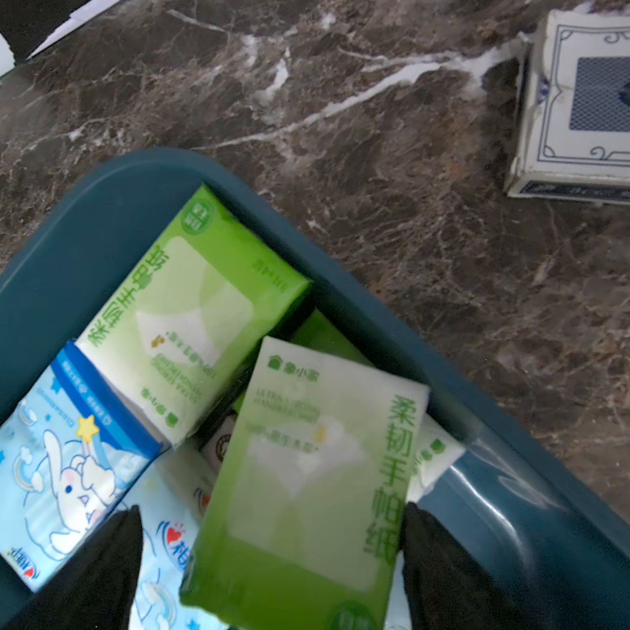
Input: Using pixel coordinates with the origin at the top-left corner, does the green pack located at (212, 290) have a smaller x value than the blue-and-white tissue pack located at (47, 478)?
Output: No.
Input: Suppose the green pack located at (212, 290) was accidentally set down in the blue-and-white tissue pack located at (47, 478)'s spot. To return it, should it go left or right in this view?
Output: Right.
